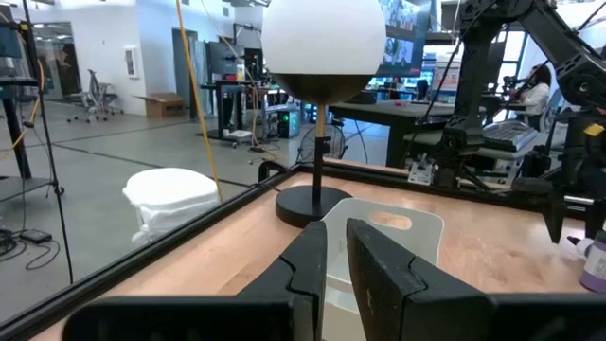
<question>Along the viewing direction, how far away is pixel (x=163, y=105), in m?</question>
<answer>5.859 m.</answer>
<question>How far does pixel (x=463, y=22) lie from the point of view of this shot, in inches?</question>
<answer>23.5 in.</answer>
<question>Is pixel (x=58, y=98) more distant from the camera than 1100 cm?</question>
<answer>Nope.</answer>
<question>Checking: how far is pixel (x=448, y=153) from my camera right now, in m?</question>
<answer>0.688 m.</answer>
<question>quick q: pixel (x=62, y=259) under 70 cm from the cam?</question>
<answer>Nope.</answer>
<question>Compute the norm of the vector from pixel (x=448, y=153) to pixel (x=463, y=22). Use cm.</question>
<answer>26.9 cm.</answer>
